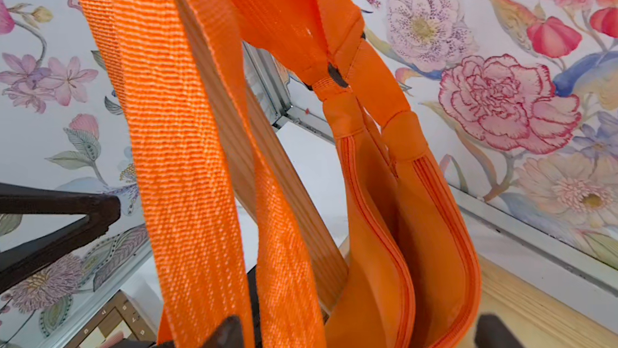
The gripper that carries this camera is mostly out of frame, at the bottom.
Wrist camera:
For the arm to point straight at the bag @ (170, 16), its up/down shift in the gripper's own frame is 0.068m up.
The forward offset of the bag @ (170, 16) from the gripper's fingertips along the gripper's pointing direction is 0.034m.
The side offset from the fingertips to the bag @ (170, 16) works out to 0.049m to the left.
